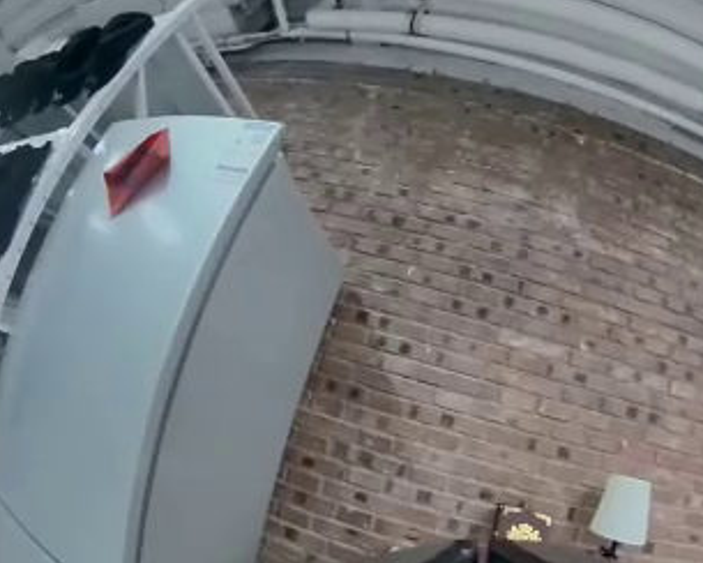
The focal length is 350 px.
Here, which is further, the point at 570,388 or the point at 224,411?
the point at 570,388

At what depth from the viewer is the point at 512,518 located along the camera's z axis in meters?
0.704

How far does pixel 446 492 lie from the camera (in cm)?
83.3

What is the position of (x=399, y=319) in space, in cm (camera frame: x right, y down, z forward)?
(14.6, 11.5, 107.6)

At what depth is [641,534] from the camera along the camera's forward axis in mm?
495

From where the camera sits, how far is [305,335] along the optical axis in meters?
0.952

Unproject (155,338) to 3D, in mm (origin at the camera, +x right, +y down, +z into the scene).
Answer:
(-306, 74, 544)

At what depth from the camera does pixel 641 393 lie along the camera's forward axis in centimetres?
76.3

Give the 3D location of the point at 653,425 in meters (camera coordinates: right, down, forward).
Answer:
(0.890, 0.410, 0.711)

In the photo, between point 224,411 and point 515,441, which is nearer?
point 224,411

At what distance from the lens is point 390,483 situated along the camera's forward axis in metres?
0.889

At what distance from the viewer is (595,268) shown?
37.98 inches

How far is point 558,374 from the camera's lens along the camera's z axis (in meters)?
0.868

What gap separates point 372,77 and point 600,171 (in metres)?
1.079

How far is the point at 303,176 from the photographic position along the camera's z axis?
4.632 ft

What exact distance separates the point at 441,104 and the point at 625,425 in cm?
141.7

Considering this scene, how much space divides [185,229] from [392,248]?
2.330 ft

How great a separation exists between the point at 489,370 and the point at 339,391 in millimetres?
459

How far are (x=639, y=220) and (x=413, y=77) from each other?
1144 millimetres

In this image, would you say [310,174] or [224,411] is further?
[310,174]

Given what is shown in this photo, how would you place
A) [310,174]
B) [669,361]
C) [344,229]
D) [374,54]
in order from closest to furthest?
[669,361]
[344,229]
[310,174]
[374,54]

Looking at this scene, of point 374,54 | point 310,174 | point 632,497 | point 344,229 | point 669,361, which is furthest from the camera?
point 374,54

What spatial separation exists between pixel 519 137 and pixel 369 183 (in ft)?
1.998
